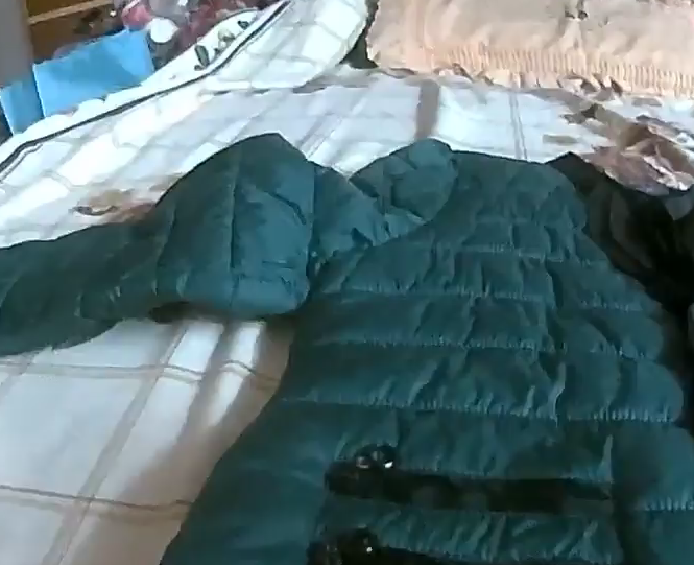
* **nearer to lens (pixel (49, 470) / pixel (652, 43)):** pixel (49, 470)
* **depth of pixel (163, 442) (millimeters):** 311
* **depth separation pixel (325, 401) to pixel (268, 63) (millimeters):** 800
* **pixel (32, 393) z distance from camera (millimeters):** 358
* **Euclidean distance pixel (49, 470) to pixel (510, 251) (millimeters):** 297
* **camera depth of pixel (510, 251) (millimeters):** 394
